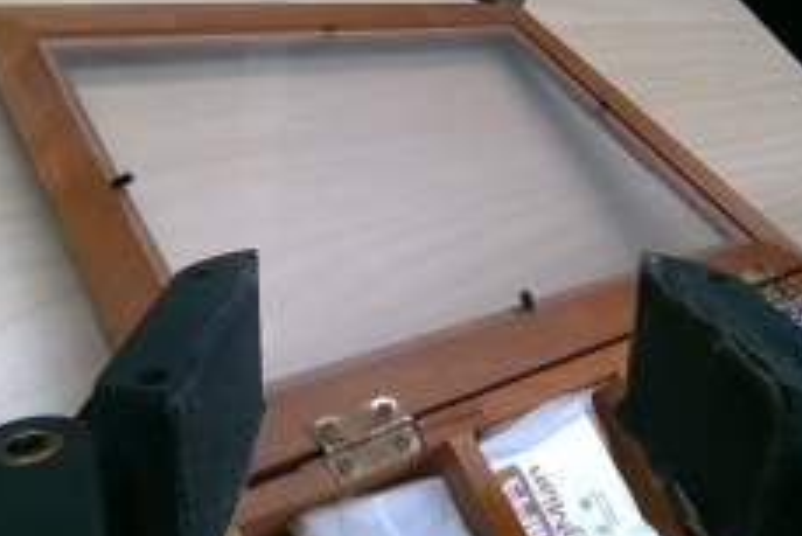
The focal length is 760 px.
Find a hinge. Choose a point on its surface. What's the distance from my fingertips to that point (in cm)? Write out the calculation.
Where the fingertips would meet: pixel (454, 316), depth ~ 11.2 cm
Hinge: pixel (365, 436), depth ~ 17.5 cm
Ahead = object depth - fingertip depth = 17.5 - 11.2 = 6.3 cm
Right of the fingertips ~ -1.4 cm
Down from the fingertips ~ 3.1 cm
Distance = sqrt(ahead**2 + right**2 + down**2) = sqrt(6.3**2 + (-1.4)**2 + 3.1**2) = 7.2 cm
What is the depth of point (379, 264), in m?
0.274
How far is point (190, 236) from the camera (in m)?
0.249
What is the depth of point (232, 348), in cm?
7.7
